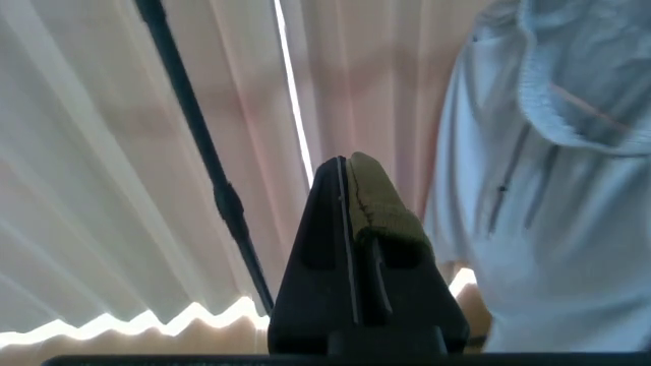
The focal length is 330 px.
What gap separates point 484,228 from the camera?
0.564m

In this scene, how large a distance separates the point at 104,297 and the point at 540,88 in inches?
49.64

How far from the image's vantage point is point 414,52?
60.2 cm

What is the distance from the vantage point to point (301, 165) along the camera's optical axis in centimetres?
75.5

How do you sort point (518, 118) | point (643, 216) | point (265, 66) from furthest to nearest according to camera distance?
point (265, 66)
point (518, 118)
point (643, 216)

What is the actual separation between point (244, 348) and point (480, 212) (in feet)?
2.978

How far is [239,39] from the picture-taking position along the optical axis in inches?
22.52

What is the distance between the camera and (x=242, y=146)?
709 millimetres

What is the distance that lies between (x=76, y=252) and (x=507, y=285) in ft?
3.427

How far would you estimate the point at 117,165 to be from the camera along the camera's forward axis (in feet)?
2.392

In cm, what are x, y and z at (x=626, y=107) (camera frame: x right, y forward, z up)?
(32.3, 35.0, 8.0)

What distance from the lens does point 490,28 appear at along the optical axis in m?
0.542

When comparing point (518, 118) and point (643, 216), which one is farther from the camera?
point (518, 118)

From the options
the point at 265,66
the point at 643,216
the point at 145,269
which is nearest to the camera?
the point at 643,216

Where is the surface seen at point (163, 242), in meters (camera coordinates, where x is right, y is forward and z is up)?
(-0.432, 0.906, -0.163)

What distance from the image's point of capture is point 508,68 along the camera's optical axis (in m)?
0.498

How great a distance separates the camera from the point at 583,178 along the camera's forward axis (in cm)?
39.8

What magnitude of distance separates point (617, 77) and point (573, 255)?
228 mm

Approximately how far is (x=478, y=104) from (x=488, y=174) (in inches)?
4.66

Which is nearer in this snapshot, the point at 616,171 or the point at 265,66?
the point at 616,171

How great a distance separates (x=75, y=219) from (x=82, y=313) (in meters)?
0.496

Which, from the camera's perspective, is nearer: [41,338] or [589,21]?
[589,21]

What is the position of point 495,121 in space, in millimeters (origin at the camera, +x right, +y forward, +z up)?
(274, 519, 96)
